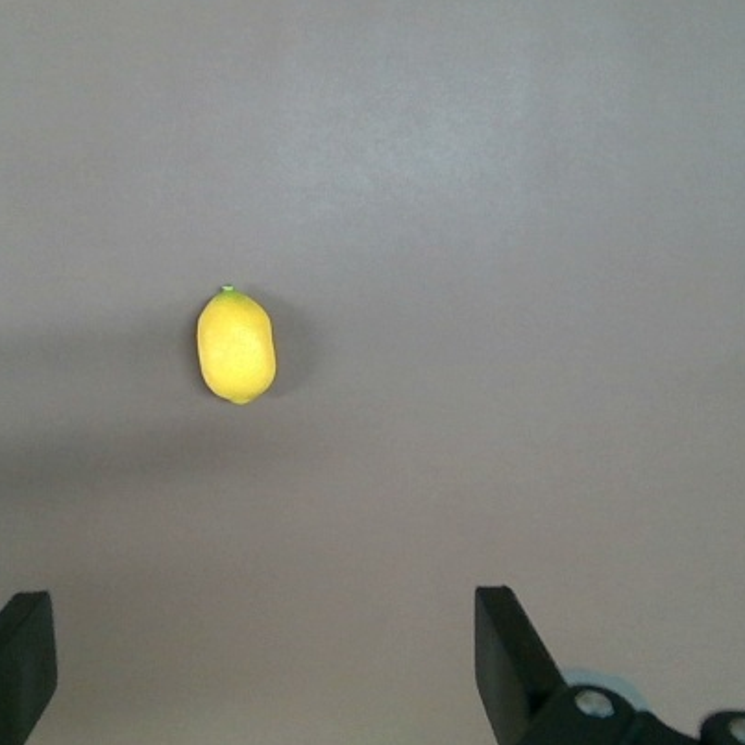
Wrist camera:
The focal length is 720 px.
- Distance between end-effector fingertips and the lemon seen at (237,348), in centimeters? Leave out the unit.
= 38.1
